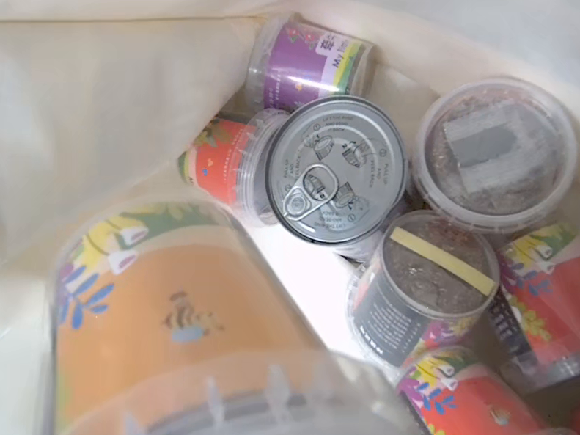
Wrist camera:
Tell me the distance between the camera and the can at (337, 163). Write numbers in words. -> twenty-six centimetres
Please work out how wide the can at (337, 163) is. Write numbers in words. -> eight centimetres
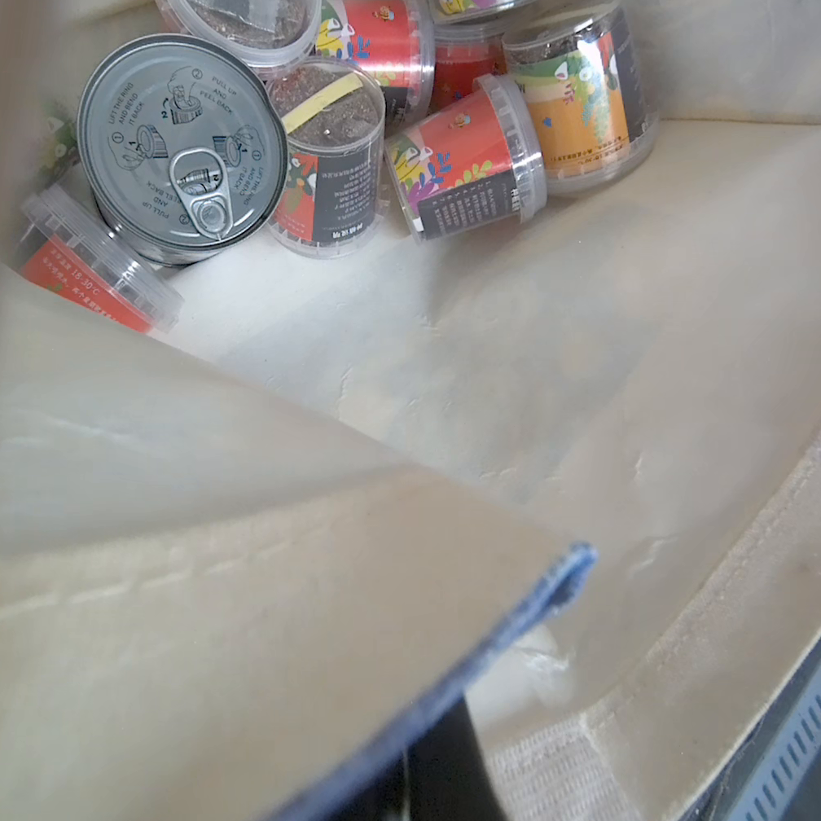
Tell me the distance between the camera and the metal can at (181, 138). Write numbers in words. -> twenty centimetres
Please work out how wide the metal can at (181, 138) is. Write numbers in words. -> seven centimetres
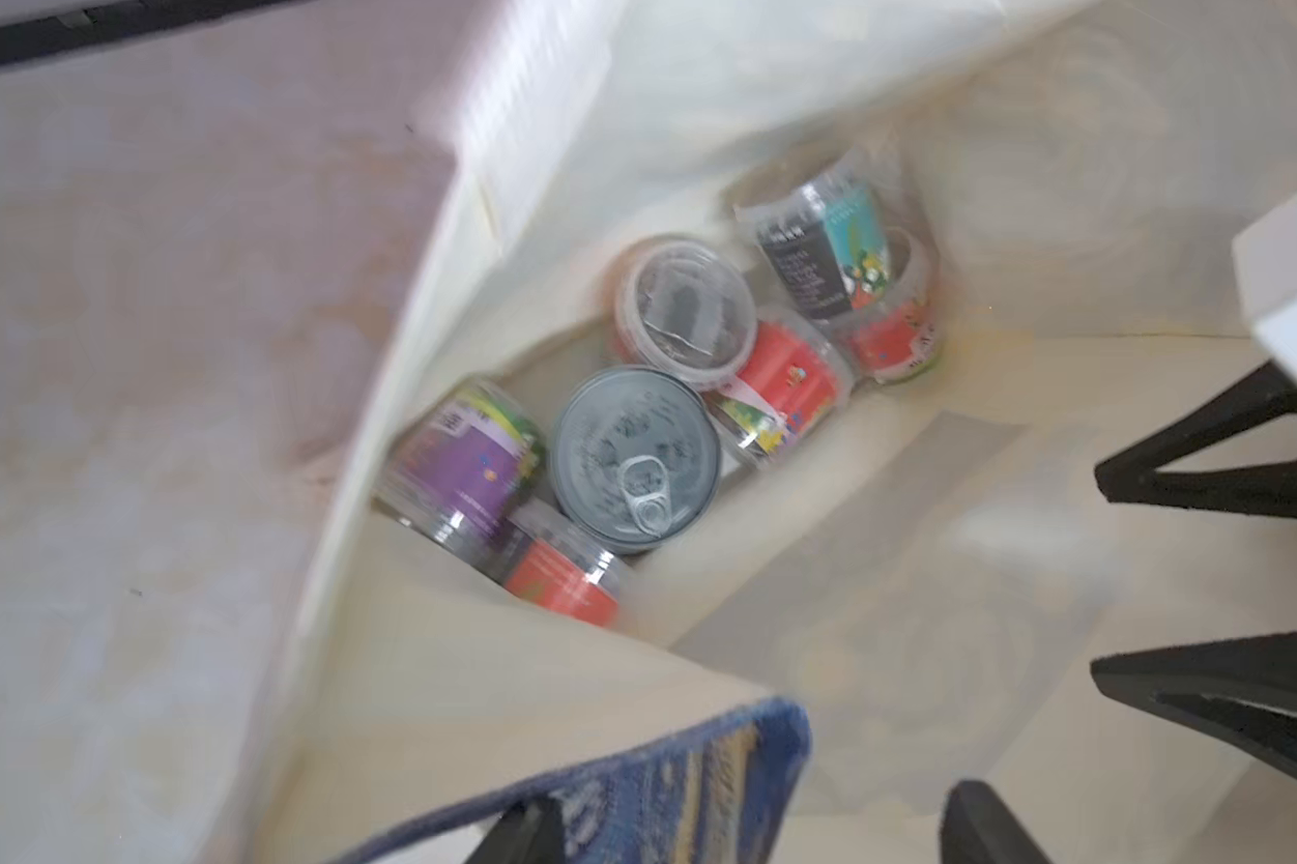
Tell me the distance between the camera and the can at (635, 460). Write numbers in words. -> thirty centimetres
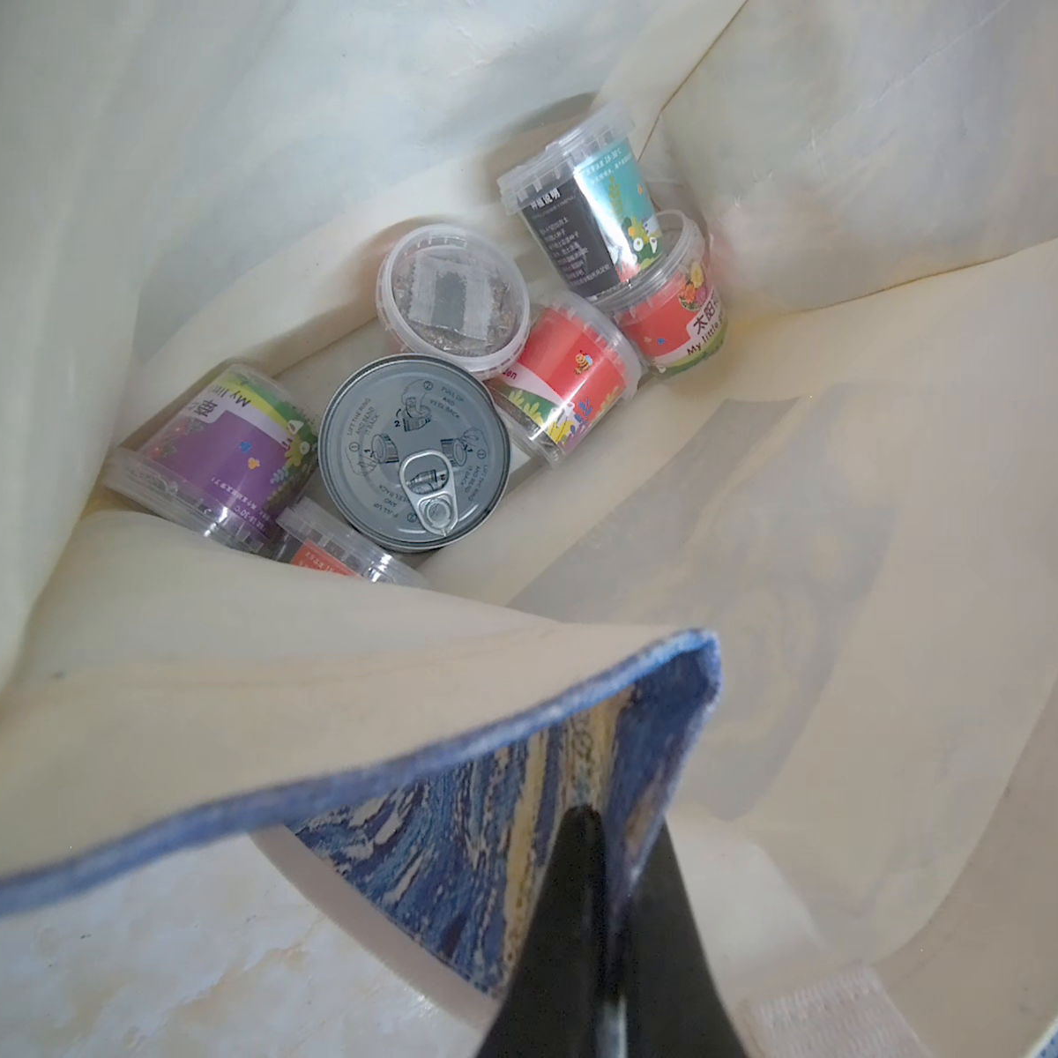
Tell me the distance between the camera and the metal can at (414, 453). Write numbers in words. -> twenty-three centimetres
